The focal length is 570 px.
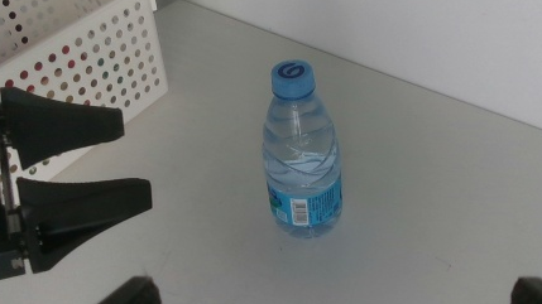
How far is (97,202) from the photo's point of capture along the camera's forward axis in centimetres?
33.0

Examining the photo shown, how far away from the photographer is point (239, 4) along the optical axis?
0.79 m

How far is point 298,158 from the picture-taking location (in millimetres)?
445

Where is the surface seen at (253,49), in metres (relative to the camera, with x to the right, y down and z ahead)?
(-0.023, -0.135, 0.761)

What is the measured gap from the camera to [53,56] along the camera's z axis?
0.54m

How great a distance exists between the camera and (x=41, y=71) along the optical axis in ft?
1.75

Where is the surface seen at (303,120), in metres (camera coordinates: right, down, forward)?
(0.025, -0.024, 0.434)

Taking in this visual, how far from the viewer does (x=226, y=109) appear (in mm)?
672

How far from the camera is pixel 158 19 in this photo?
0.83m

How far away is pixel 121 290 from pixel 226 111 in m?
0.57

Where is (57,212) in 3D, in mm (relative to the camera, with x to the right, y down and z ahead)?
(-115, 33, 318)

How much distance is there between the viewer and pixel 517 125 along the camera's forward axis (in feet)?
1.98

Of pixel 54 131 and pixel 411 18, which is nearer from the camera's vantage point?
pixel 54 131

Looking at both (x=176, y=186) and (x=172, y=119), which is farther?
(x=172, y=119)

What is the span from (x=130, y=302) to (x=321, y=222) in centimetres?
40.3

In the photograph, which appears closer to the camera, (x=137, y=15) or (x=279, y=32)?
(x=137, y=15)

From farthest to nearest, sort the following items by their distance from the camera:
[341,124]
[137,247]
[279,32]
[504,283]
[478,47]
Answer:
[279,32] > [341,124] > [478,47] > [137,247] > [504,283]

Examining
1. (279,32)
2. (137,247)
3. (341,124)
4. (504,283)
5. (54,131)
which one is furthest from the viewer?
(279,32)

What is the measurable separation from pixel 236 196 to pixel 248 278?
3.91 inches

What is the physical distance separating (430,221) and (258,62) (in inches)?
12.83

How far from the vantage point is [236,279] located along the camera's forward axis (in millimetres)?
497

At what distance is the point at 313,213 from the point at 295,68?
12.9cm

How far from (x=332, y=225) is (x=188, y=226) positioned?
0.14 meters
